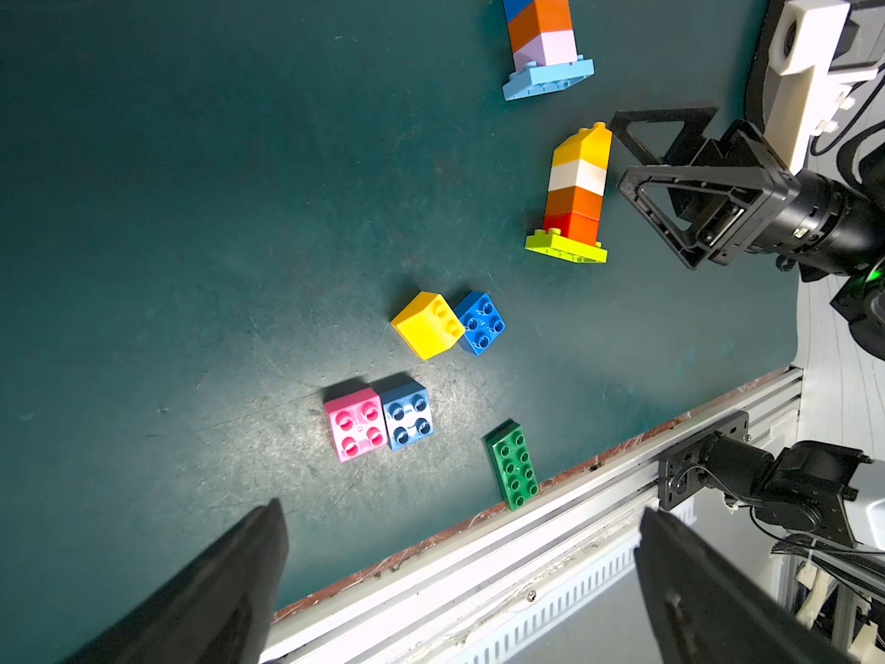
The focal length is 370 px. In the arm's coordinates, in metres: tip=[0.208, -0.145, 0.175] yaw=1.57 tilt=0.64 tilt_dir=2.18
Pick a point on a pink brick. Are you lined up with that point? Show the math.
Pink brick: at (355, 415)
Where the gripper would land if lowered straight down: (328, 380)
Gap right in the image ≈ 0.012 m
Gap up in the image ≈ -0.019 m
Image right, in the arm's axes = (cos(yaw), sin(yaw)) = (cos(1.57), sin(1.57)) = (0.001, 1.000)
Image up, in the arm's axes = (-sin(yaw), cos(yaw)) = (-1.000, 0.001)
Move = gap right × image right + gap up × image up = 0.012 × (0.001, 1.000) + (-0.019) × (-1.000, 0.001) = (0.019, 0.012) m
Goal = tip + move = (0.208, -0.145) + (0.019, 0.012) = (0.227, -0.133) m
Length of the move = √(0.019² + 0.012²) = 0.022 m
Lined up (within 0.02 m)? 0.022 ≥ 0.02, so no
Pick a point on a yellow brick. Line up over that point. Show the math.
Yellow brick: at (426, 323)
Where the gripper would land if lowered straight down: (328, 380)
Gap right in the image ≈ 0.056 m
Gap up in the image ≈ 0.033 m
Image right, in the arm's axes = (cos(yaw), sin(yaw)) = (cos(1.57), sin(1.57)) = (0.001, 1.000)
Image up, in the arm's axes = (-sin(yaw), cos(yaw)) = (-1.000, 0.001)
Move = gap right × image right + gap up × image up = 0.056 × (0.001, 1.000) + 0.033 × (-1.000, 0.001) = (-0.033, 0.056) m
Goal = tip + move = (0.208, -0.145) + (-0.033, 0.056) = (0.175, -0.089) m
Length of the move = √((-0.033)² + 0.056²) = 0.065 m
Lined up before the move (within 0.02 m)? 0.065 ≥ 0.02, so no
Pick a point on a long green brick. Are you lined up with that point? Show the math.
Long green brick: at (507, 445)
Where the gripper would land if lowered straight down: (328, 380)
Gap right in the image ≈ 0.136 m
Gap up in the image ≈ -0.068 m
Image right, in the arm's axes = (cos(yaw), sin(yaw)) = (cos(1.57), sin(1.57)) = (0.001, 1.000)
Image up, in the arm's axes = (-sin(yaw), cos(yaw)) = (-1.000, 0.001)
Move = gap right × image right + gap up × image up = 0.136 × (0.001, 1.000) + (-0.068) × (-1.000, 0.001) = (0.068, 0.136) m
Goal = tip + move = (0.208, -0.145) + (0.068, 0.136) = (0.276, -0.009) m
Length of the move = √(0.068² + 0.136²) = 0.152 m
Lined up (within 0.02 m)? 0.152 ≥ 0.02, so no
